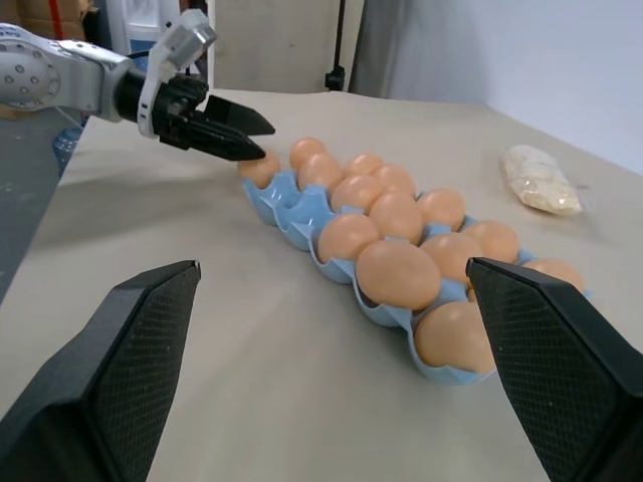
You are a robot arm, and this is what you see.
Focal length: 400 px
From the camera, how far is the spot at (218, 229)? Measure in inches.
Around 12.9 in.
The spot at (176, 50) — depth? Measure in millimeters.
Somewhere near 319 mm.
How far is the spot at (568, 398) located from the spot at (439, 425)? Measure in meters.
Looks like 0.150 m.
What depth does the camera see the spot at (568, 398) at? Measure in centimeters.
Estimated at 6.6 cm.
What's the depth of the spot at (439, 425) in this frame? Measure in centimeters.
Roughly 19.9 cm.
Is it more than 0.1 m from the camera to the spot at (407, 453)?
yes
